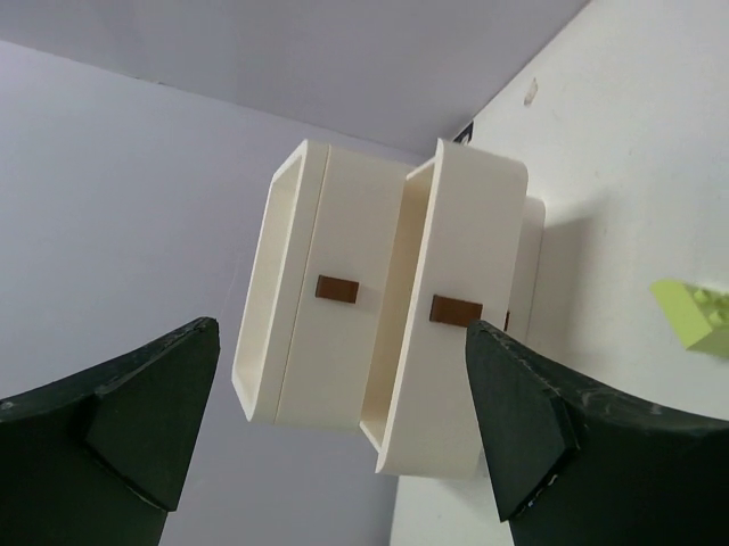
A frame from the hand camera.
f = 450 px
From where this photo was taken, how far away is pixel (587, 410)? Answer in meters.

0.073

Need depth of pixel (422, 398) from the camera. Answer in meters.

0.336

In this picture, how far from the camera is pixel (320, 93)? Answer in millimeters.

703

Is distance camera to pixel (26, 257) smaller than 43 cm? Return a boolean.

False

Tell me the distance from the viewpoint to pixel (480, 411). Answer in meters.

0.131

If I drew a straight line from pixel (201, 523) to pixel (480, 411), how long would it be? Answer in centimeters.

67.1

